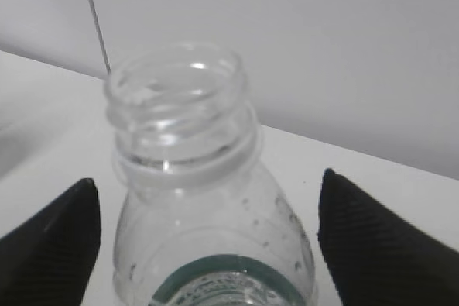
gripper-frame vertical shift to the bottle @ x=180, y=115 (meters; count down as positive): 0.088
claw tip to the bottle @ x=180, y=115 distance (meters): 0.277
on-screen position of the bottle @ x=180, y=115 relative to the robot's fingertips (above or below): above
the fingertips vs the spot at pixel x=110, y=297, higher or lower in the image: higher
